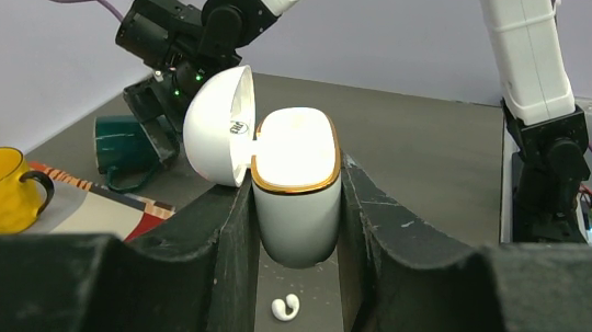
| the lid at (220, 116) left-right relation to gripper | left |
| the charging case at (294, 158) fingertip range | 1.2 inches |
